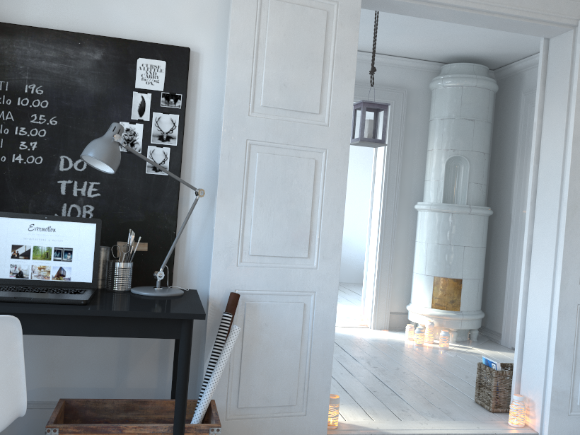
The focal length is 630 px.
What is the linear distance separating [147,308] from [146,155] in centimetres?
89

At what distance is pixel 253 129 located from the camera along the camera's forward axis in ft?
9.84

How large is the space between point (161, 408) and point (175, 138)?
1246 millimetres

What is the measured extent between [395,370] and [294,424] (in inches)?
72.2

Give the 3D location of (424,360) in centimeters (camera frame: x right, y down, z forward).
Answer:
(113, 119, 521)

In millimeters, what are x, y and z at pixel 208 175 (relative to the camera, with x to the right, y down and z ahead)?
(-403, -210, 3115)

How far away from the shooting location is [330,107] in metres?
3.13

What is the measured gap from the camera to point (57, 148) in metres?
2.92

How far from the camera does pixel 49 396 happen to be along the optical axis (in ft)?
9.84

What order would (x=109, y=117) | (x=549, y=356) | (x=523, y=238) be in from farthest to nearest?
(x=523, y=238)
(x=549, y=356)
(x=109, y=117)

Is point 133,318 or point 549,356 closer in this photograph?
point 133,318

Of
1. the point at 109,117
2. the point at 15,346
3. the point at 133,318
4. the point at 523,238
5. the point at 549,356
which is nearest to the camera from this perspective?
the point at 15,346

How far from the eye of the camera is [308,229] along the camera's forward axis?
312cm

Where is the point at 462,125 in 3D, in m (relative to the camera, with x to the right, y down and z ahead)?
(1.67, -0.89, 6.04)

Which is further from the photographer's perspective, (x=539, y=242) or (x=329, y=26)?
(x=539, y=242)

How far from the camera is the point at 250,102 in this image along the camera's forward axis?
2.99 m

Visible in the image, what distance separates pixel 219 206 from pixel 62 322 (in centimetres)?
92

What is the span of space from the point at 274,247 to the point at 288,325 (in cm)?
39

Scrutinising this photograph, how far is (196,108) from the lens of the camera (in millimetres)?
3095

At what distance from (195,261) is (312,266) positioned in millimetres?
582

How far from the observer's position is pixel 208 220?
3.12 m

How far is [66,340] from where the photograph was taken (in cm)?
301

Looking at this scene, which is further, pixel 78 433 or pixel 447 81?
pixel 447 81
